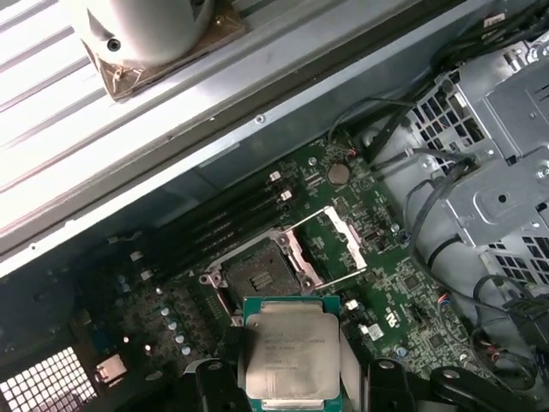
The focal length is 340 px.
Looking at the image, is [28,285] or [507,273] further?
[507,273]

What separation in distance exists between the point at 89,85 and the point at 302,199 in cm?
26.2

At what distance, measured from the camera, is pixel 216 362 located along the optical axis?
4.47 inches

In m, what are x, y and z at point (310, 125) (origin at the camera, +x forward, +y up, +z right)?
(0.279, 0.069, 0.032)

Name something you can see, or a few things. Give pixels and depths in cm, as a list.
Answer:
- cpu (292, 352): 15.5 cm

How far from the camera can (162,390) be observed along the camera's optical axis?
0.327ft

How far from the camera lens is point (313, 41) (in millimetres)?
357

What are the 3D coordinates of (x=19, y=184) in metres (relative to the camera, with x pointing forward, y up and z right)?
(0.360, 0.028, -0.271)

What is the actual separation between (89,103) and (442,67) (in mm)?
348

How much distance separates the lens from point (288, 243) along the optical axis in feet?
1.04

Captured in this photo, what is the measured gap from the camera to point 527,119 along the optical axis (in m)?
0.25

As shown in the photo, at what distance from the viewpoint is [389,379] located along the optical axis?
10.3cm

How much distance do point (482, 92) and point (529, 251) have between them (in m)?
0.14

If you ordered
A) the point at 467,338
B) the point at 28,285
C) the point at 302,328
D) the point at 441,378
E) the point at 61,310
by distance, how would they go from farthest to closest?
the point at 467,338, the point at 61,310, the point at 28,285, the point at 302,328, the point at 441,378

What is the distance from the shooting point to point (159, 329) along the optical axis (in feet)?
1.05

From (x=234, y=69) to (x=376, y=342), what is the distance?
30.7cm

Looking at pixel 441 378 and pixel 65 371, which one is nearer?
pixel 441 378

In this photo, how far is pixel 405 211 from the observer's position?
0.34m
